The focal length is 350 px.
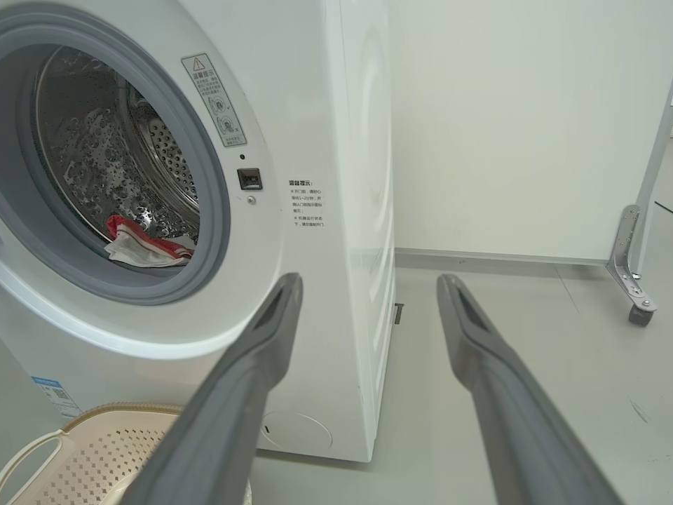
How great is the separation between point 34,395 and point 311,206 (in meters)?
0.821

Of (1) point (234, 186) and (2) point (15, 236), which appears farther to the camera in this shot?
(2) point (15, 236)

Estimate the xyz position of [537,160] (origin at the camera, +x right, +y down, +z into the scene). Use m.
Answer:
(0.460, -0.212, 0.776)

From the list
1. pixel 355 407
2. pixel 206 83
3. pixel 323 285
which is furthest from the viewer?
pixel 355 407

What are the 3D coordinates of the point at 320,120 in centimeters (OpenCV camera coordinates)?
(-1.2, -10.6, 28.6)

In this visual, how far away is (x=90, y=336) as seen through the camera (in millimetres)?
491

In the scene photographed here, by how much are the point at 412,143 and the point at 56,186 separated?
0.680 meters

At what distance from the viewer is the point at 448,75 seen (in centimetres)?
74.3

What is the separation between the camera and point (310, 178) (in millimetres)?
309

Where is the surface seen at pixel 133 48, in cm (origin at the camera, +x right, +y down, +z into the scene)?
(-17.3, -17.5, 30.9)

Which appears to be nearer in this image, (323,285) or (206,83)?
(206,83)

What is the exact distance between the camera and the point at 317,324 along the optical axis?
38.6cm

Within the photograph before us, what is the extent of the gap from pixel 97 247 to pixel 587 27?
3.075 ft

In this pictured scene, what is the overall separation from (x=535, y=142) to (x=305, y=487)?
823mm

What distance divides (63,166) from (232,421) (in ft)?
2.004

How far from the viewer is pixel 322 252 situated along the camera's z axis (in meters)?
0.341

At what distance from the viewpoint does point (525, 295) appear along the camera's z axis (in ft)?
2.868

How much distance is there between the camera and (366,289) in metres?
0.432

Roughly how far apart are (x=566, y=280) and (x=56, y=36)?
1.106 m

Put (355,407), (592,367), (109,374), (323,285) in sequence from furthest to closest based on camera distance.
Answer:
(592,367), (109,374), (355,407), (323,285)

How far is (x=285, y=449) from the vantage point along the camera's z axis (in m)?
0.527

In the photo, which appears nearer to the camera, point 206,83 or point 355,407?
point 206,83

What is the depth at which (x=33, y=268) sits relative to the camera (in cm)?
47.6
